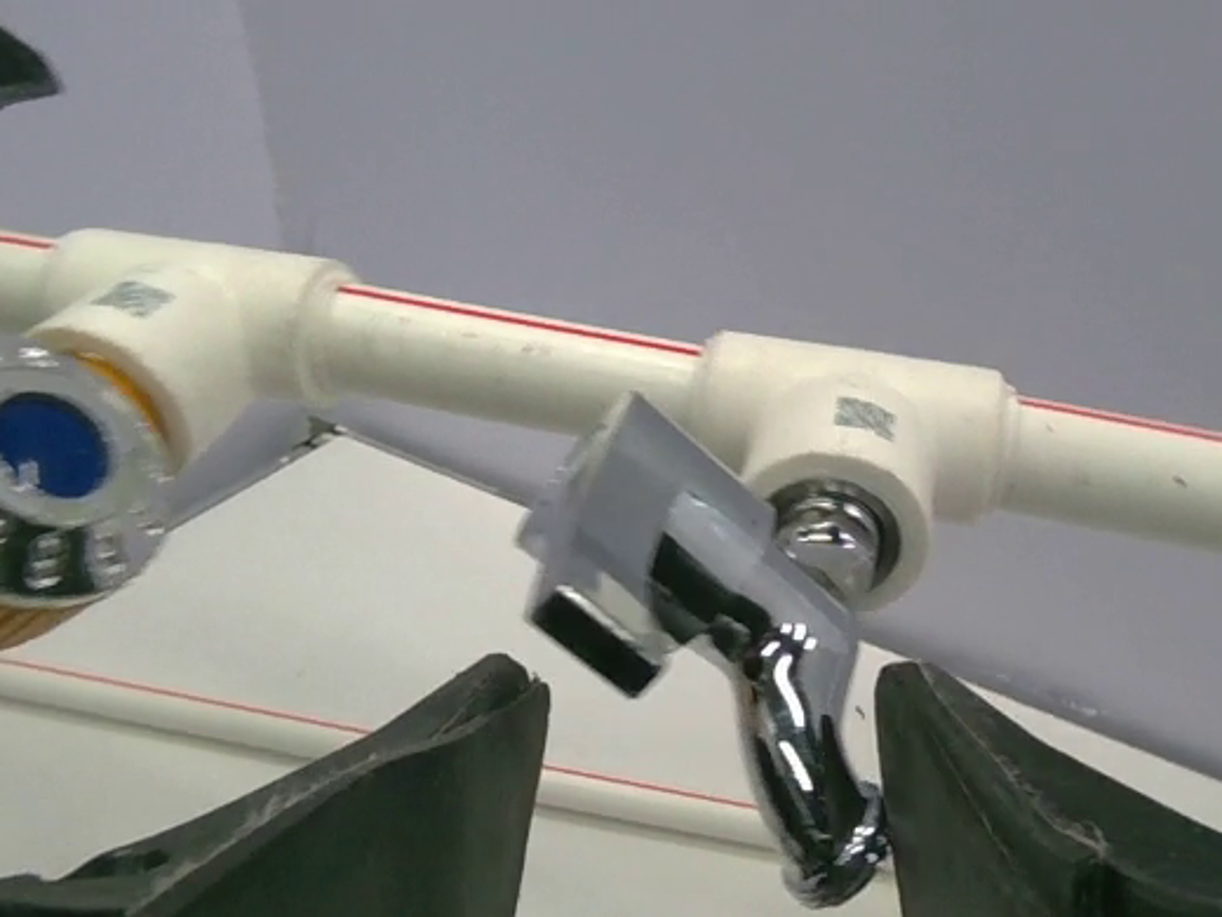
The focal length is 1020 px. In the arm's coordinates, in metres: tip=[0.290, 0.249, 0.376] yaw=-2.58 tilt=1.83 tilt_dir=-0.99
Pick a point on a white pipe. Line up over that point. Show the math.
White pipe: at (515, 330)
Going straight down, the gripper lands at: (708, 684)
Error right in the image ≈ -0.043 m
Error up in the image ≈ 0.093 m
Image right, in the arm's axes = (cos(yaw), sin(yaw)) = (cos(-2.58), sin(-2.58)) = (-0.846, -0.533)
Image up, in the arm's axes = (-sin(yaw), cos(yaw)) = (0.533, -0.846)
Move = error right * image right + error up * image up = -0.043 * (-0.846, -0.533) + 0.093 * (0.533, -0.846) = (0.086, -0.056) m
Goal = tip + move = (0.290, 0.249) + (0.086, -0.056) = (0.376, 0.193) m
Distance to move = sqrt(0.086^2 + (-0.056)^2) = 0.103 m
Lined up to begin with (within 0.02 m)? 0.103 >= 0.02, so no
